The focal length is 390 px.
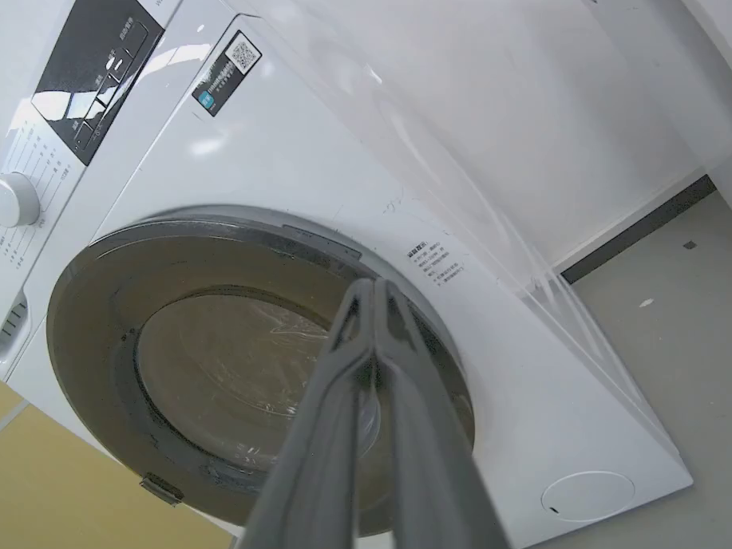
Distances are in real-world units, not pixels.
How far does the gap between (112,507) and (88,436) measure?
0.620 m

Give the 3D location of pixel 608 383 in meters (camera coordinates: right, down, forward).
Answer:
(0.264, 0.119, 0.424)

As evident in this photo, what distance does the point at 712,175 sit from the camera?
2.027ft

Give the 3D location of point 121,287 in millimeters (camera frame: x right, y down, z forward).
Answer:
(-245, 13, 392)

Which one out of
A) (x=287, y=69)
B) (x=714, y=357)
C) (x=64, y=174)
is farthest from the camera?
(x=714, y=357)

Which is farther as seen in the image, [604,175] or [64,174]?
[604,175]

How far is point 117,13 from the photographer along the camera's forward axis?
0.300m

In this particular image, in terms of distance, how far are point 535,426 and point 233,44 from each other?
1.574 feet

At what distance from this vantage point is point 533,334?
0.384 metres

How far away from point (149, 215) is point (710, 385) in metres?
0.765

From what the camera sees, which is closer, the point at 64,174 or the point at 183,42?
the point at 183,42

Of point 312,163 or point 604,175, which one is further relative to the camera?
point 604,175

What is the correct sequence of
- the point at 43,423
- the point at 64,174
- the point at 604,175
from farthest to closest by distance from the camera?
the point at 43,423 → the point at 604,175 → the point at 64,174

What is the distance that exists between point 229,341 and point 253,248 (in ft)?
0.699

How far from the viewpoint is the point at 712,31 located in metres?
0.379

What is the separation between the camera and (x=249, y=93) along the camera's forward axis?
308 mm

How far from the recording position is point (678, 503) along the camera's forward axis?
0.491 m

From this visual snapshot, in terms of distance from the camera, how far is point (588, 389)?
0.412 m

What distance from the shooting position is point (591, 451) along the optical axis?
0.457 meters

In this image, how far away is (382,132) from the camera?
0.379m

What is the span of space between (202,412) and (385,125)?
450 millimetres

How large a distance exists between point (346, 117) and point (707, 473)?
62.1cm

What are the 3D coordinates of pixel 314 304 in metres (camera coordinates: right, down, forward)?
(-0.047, 0.027, 0.359)
